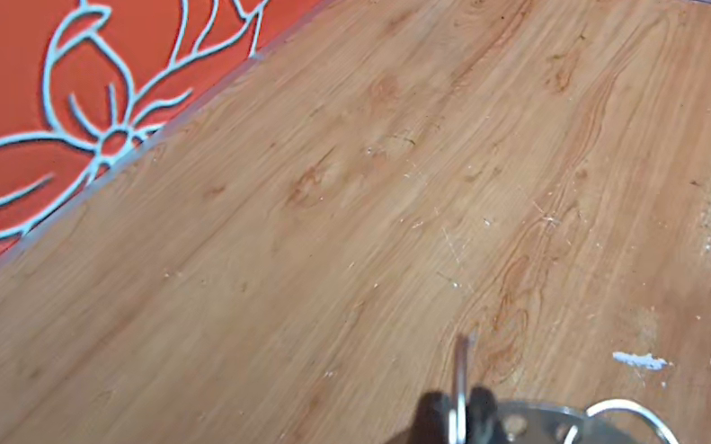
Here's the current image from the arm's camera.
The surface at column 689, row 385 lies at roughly 32.7 cm from the camera.
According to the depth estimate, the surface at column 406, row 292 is 40.4 cm from the camera.
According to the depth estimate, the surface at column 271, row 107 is 55.2 cm from the camera.
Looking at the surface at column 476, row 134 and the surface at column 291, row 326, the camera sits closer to the surface at column 291, row 326.
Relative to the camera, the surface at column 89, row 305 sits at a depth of 45.5 cm.
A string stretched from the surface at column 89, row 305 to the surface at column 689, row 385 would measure 37.6 cm.
